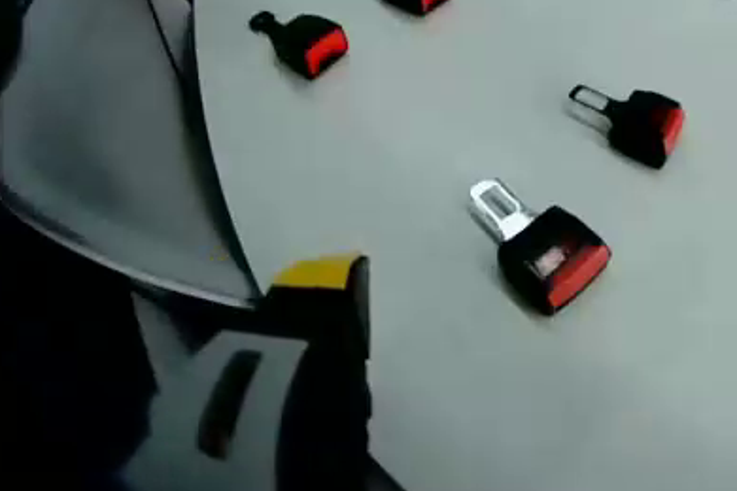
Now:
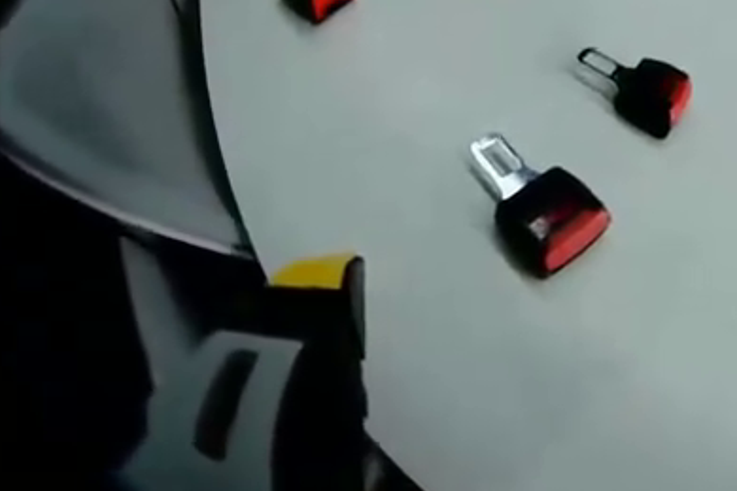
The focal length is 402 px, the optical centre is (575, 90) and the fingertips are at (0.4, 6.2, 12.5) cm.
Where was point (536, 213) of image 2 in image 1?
[537, 252]
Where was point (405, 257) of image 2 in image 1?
[412, 295]
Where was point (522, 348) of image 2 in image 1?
[529, 383]
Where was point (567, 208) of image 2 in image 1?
[568, 246]
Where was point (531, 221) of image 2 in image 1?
[533, 261]
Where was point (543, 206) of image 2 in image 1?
[544, 246]
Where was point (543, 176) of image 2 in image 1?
[542, 216]
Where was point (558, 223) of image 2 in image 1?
[559, 262]
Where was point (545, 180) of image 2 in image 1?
[544, 220]
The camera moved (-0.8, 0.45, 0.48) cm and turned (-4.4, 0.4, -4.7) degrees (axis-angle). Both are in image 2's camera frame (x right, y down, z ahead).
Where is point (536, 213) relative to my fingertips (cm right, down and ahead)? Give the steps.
Match in image 1: (537, 252)
Lens distortion: too large to triangulate
Depth ≈ 19.5 cm
Right of the camera ≈ -2.0 cm
Down from the camera ≈ 6.2 cm
Offset = (right, down, depth) − fingertips = (-2.0, 6.2, 19.5) − (0.4, 6.2, 12.5) = (-2.4, 0.0, 7.0) cm
Would closing now pinch that exact spot? no
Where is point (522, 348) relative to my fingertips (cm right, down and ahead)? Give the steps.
Match in image 1: (529, 383)
Lens distortion: too large to triangulate
Depth ≈ 16.9 cm
Right of the camera ≈ -2.7 cm
Down from the camera ≈ 12.9 cm
Offset = (right, down, depth) − fingertips = (-2.7, 12.9, 16.9) − (0.4, 6.2, 12.5) = (-3.1, 6.7, 4.4) cm
Would closing now pinch that exact spot? no
